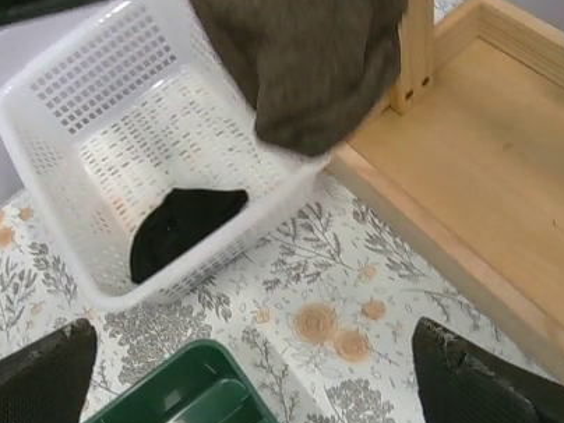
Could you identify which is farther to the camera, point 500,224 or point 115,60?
point 115,60

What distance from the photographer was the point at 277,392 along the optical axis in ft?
1.59

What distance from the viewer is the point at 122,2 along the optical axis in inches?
25.30

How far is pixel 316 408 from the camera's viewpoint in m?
0.47

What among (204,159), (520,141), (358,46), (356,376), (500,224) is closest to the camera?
(358,46)

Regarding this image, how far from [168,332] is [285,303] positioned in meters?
0.12

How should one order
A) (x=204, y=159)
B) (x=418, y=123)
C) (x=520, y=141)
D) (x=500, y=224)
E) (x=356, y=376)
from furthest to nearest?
1. (x=204, y=159)
2. (x=418, y=123)
3. (x=520, y=141)
4. (x=500, y=224)
5. (x=356, y=376)

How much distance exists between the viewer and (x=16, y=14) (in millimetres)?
168

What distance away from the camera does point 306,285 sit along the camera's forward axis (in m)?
0.53

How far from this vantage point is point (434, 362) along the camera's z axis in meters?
0.13

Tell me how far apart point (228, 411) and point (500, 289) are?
10.08 inches

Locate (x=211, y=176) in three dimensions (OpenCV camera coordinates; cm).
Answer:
(-7.9, -3.8, 61.4)

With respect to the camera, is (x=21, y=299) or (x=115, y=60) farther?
(x=115, y=60)

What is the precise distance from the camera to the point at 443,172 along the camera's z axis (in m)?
0.55

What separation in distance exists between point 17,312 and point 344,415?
38.1 centimetres

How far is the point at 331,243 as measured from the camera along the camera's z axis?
54.6 centimetres

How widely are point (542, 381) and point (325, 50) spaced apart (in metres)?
0.10

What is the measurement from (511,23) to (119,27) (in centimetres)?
42.7

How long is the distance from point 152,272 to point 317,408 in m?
0.20

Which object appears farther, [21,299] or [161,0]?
[161,0]

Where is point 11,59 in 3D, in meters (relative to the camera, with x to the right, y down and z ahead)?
(-0.309, -0.174, 0.626)

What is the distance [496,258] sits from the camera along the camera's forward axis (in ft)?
1.62

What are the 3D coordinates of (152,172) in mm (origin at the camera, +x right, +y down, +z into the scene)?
(-150, -45, 638)
